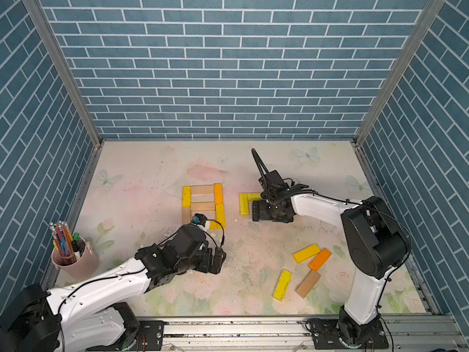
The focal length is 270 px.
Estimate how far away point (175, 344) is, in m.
0.744
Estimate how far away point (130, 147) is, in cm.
122.4
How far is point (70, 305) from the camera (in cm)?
44.7
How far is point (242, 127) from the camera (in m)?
1.228
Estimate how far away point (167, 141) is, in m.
1.264
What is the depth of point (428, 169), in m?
0.869
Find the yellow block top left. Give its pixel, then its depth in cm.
(186, 191), 104.7 cm
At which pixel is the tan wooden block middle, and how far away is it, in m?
(186, 211), 0.996 m
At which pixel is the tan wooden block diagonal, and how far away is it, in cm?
(194, 205), 101.2 cm
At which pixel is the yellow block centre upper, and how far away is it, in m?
(220, 211), 0.994 m
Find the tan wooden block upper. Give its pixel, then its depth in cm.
(195, 190), 105.6 cm
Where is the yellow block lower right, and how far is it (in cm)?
(280, 289), 82.9 cm
